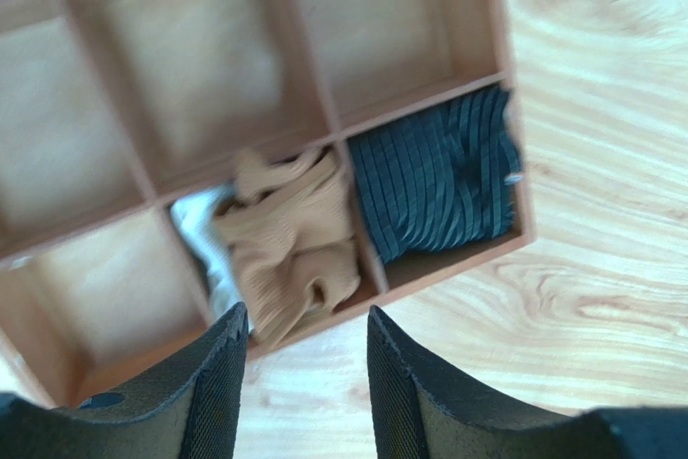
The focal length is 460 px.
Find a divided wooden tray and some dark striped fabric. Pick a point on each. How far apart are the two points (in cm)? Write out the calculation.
Divided wooden tray: at (55, 113), depth ≈ 20.6 cm
Dark striped fabric: at (434, 162), depth ≈ 20.7 cm
Difference across the image ≈ 17.5 cm
Depth difference = 20.7 − 20.6 = 0.1 cm
Straight-line distance = √(difference across the image² + depth difference²) = √(17.5² + 0.1²) = 17.5 cm
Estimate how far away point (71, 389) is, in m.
0.23
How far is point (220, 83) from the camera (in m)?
0.22
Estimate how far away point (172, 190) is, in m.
0.20
